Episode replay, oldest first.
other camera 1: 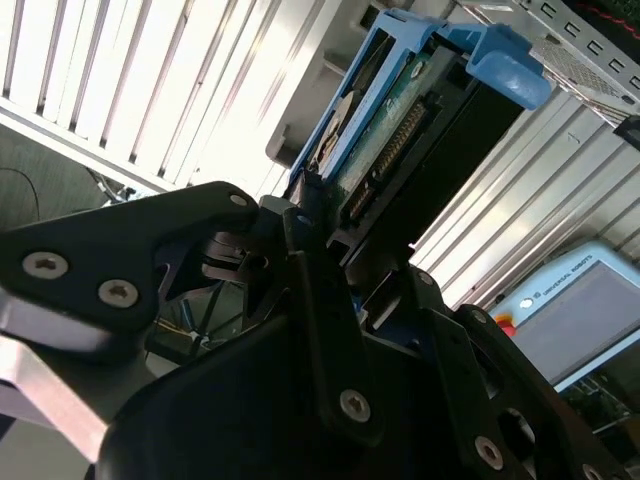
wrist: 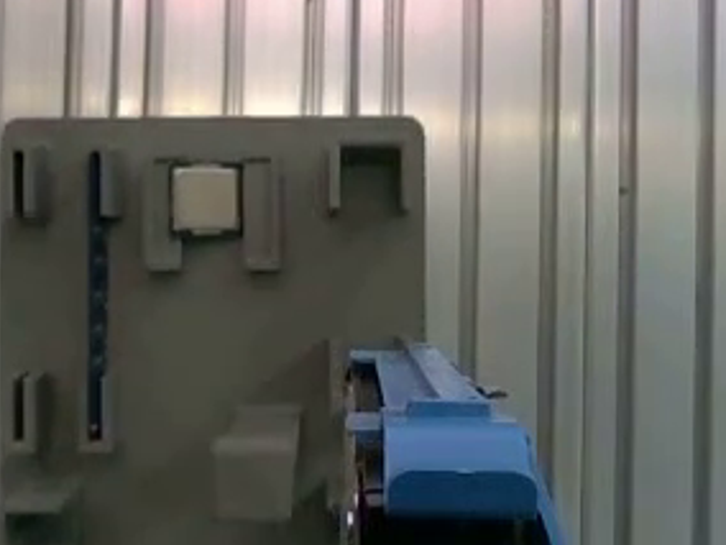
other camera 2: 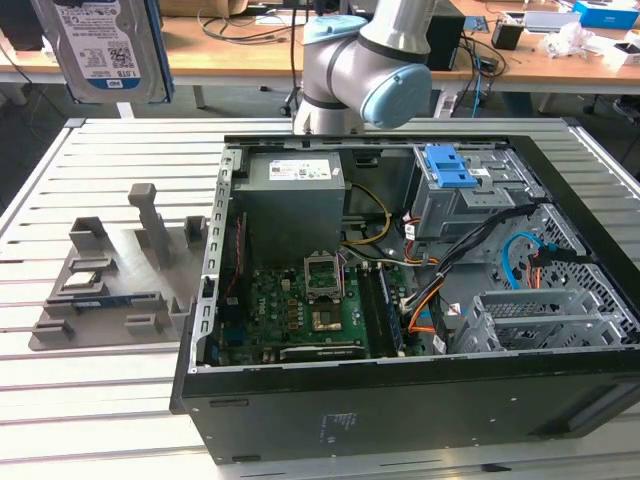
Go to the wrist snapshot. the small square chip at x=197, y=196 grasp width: 32 millimetres
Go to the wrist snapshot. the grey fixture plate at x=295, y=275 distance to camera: 498 millimetres
